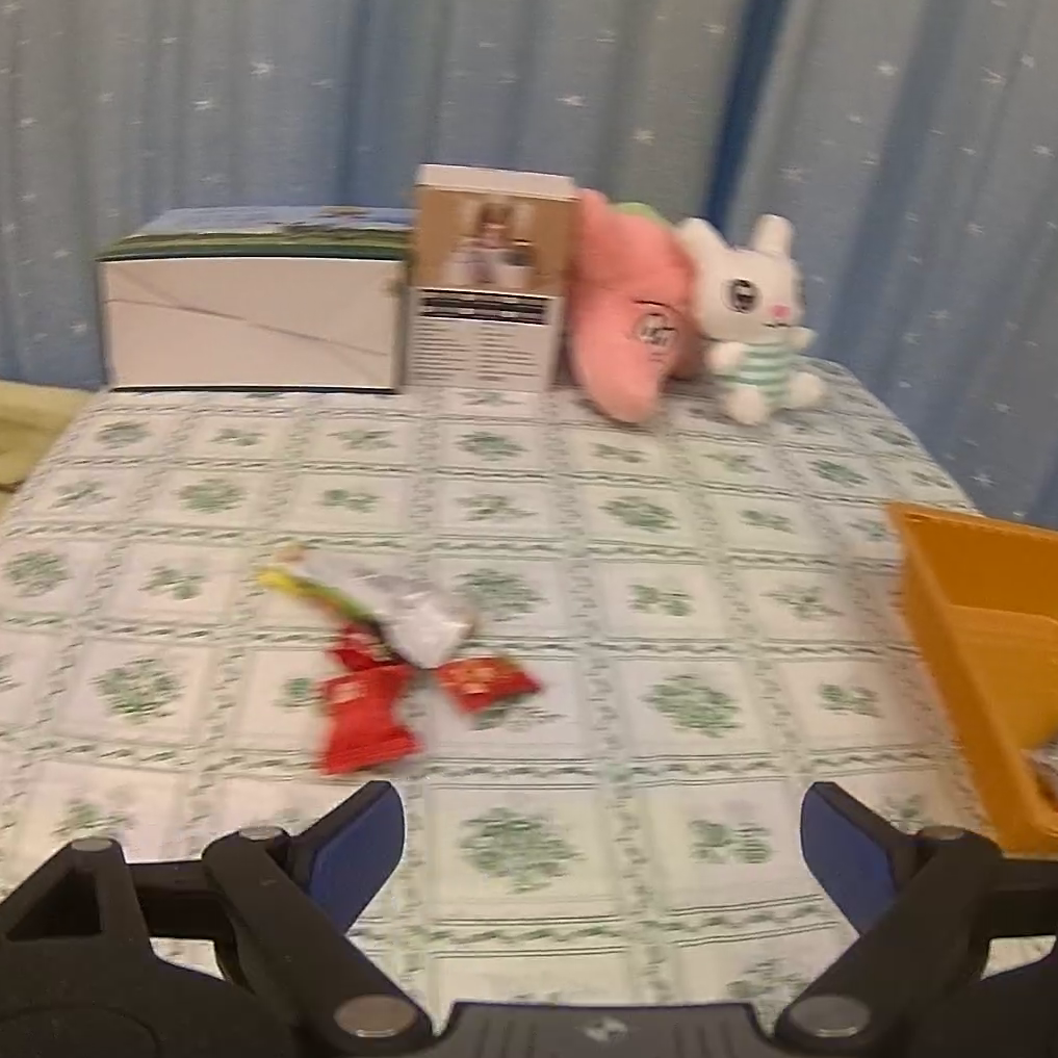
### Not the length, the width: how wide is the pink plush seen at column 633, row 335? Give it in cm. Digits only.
11

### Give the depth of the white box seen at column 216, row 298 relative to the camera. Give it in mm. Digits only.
563

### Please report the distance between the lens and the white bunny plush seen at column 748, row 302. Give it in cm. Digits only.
65

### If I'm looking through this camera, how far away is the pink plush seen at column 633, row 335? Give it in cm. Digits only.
67

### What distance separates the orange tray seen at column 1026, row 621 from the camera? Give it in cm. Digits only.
56

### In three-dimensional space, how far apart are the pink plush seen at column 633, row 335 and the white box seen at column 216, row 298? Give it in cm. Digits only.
37

